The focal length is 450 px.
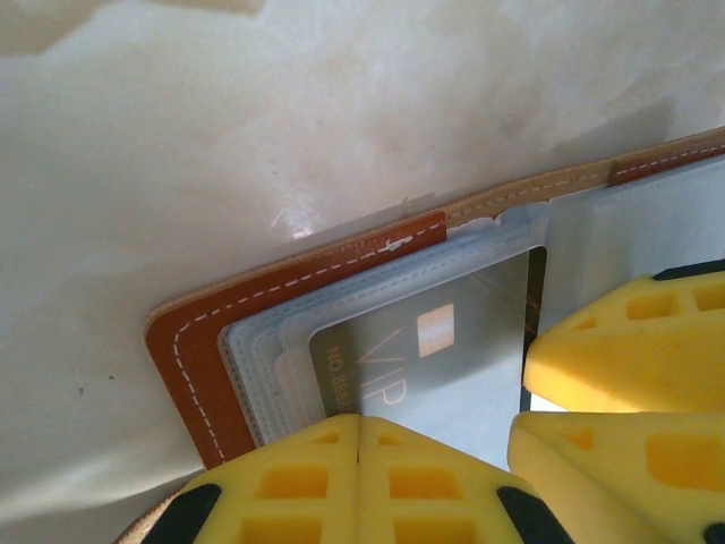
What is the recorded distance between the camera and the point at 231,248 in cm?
7.2

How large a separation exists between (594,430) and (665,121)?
0.084 m

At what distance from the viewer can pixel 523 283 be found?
9.9 cm

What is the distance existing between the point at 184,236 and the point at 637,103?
4.14 inches

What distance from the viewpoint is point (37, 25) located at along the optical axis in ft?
0.163

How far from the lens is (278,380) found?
0.263ft

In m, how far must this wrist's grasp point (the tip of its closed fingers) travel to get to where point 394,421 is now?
0.009

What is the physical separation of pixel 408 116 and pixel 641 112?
68 mm

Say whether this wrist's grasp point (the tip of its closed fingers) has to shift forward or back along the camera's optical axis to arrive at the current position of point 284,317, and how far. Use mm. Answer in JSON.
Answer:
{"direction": "back", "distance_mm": 18}

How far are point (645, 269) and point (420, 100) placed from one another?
0.256 ft

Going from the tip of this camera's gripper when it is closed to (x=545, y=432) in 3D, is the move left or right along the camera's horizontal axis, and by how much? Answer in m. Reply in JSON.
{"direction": "right", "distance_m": 0.034}

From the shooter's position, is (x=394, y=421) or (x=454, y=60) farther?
(x=394, y=421)

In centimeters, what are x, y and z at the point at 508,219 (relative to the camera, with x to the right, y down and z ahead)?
(3.2, -1.2, 9.3)

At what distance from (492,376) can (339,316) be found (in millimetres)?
48

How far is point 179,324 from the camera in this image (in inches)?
2.80

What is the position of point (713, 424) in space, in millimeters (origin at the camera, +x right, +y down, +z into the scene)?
(56, 23, 68)

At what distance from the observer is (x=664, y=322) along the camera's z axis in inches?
3.63

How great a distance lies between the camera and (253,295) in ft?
0.246

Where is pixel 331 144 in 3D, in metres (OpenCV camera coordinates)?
(-0.004, -0.021, 0.073)

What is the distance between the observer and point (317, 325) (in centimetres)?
7.9

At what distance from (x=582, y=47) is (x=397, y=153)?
0.151ft

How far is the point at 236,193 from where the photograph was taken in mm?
69

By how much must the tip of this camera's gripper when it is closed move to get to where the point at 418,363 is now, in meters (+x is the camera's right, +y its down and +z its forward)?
(0.013, -0.016, 0.000)

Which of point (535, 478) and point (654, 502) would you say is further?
point (535, 478)

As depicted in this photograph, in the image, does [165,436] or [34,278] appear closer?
[34,278]
